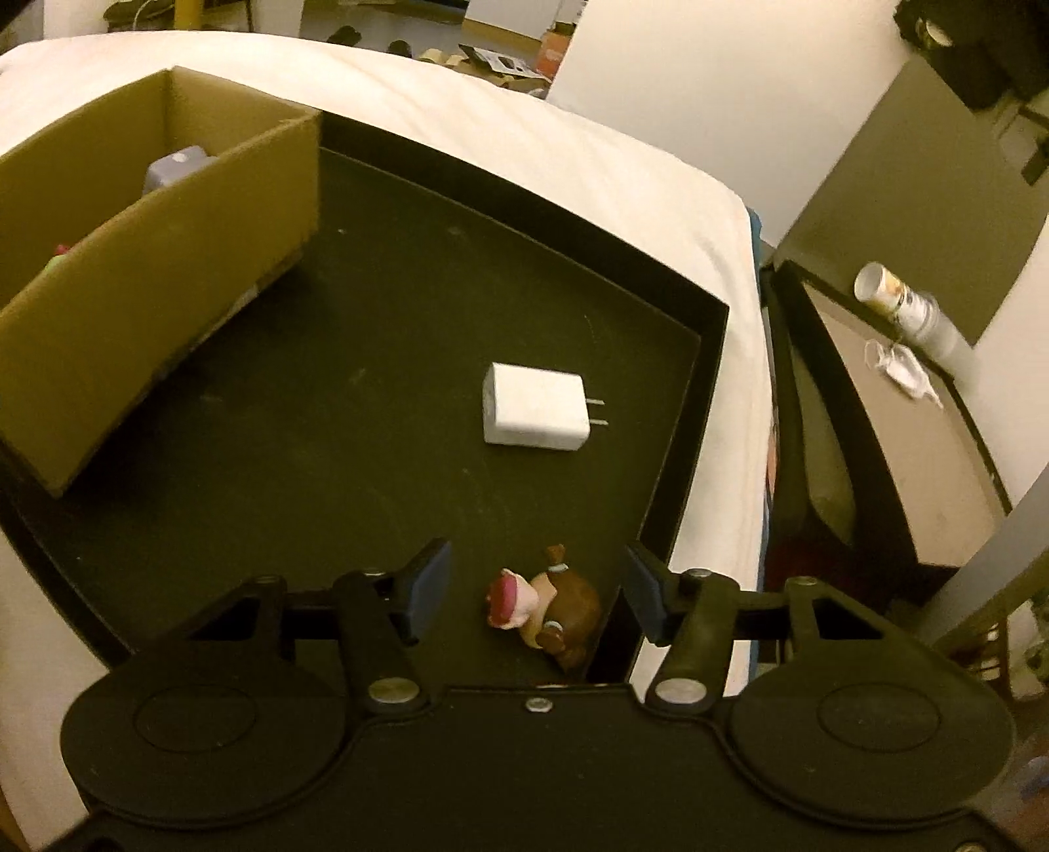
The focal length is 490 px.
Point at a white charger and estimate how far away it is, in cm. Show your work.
Location: (533, 407)
Opposite edges: (540, 447), (548, 370)
Apparent size = sqrt((548 - 540)^2 + (447 - 370)^2) = 77 px
Actual size: about 3.9 cm
Depth = focal length * actual size / apparent size = 490 * 3.9 / 77 = 24.8 cm
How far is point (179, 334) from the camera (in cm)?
16.8
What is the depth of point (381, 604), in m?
0.081
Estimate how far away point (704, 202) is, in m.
0.460
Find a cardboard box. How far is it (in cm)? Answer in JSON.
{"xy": [164, 276], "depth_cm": 14.3}
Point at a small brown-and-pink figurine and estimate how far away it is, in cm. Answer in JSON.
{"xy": [548, 607], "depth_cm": 17.3}
